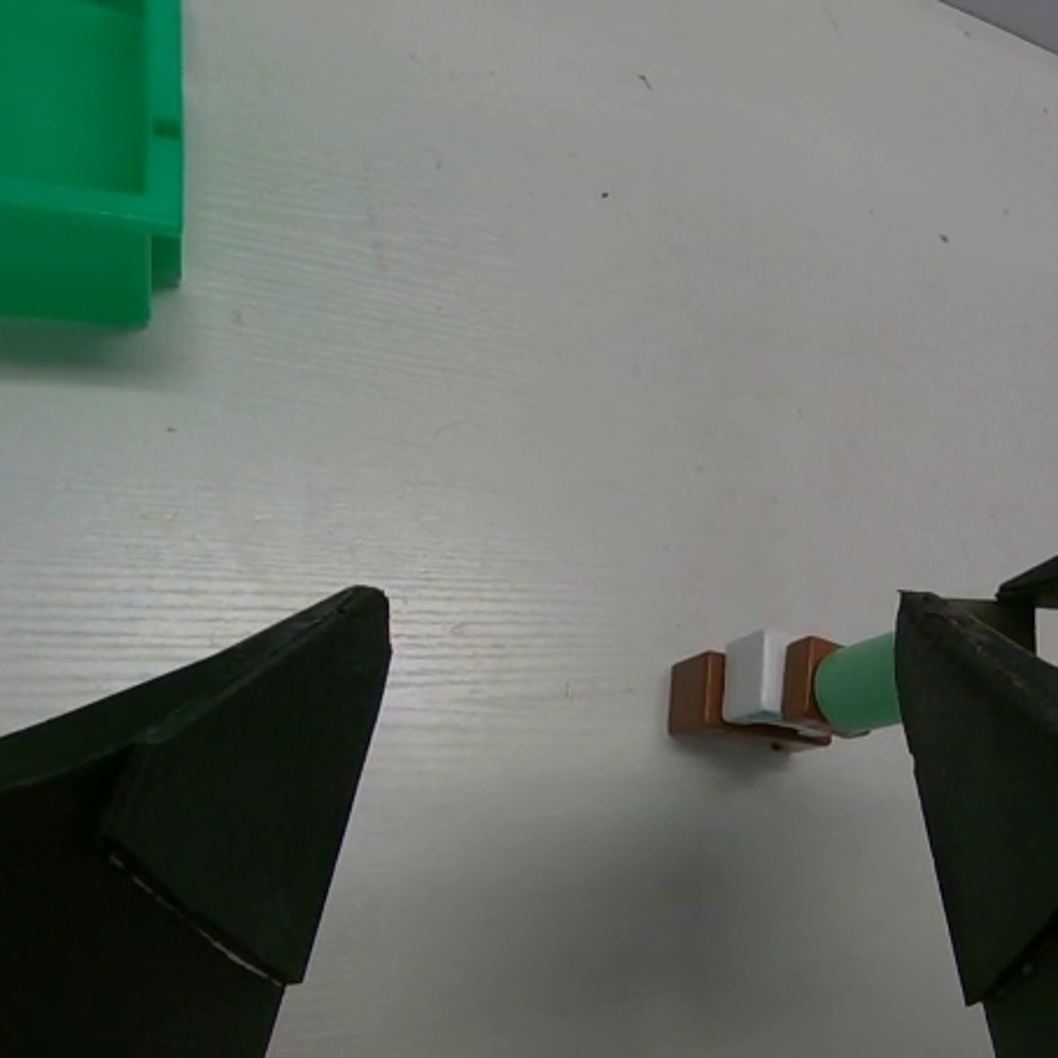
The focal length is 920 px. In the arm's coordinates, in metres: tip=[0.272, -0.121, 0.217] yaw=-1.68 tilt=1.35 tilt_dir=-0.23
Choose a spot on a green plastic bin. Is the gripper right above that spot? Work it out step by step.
Green plastic bin: at (64, 113)
Where the gripper would land: (372, 778)
Gap right in the picture: about -0.148 m
Gap up in the picture: about 0.232 m
Picture right, in the arm's axes = (cos(yaw), sin(yaw)) = (cos(-1.68), sin(-1.68)) = (-0.109, -0.994)
Picture up, in the arm's axes = (-sin(yaw), cos(yaw)) = (0.994, -0.109)
Move = gap right * picture right + gap up * picture up = -0.148 * (-0.109, -0.994) + 0.232 * (0.994, -0.109) = (0.247, 0.122) m
Goal = tip + move = (0.272, -0.121) + (0.247, 0.122) = (0.519, 0.001) m
Distance to move = sqrt(0.247^2 + 0.122^2) = 0.275 m
Lined up (within 0.02 m)? 0.275 >= 0.02, so no
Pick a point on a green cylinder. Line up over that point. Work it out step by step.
Green cylinder: at (856, 679)
Where the gripper would land: (372, 778)
Gap right in the picture: about 0.131 m
Gap up in the picture: about 0.028 m
Picture right, in the arm's axes = (cos(yaw), sin(yaw)) = (cos(-1.68), sin(-1.68)) = (-0.109, -0.994)
Picture up, in the arm's axes = (-sin(yaw), cos(yaw)) = (0.994, -0.109)
Move = gap right * picture right + gap up * picture up = 0.131 * (-0.109, -0.994) + 0.028 * (0.994, -0.109) = (0.014, -0.133) m
Goal = tip + move = (0.272, -0.121) + (0.014, -0.133) = (0.286, -0.254) m
Distance to move = sqrt(0.014^2 + (-0.133)^2) = 0.134 m
Lined up before moving (within 0.02 m)? 0.134 >= 0.02, so no
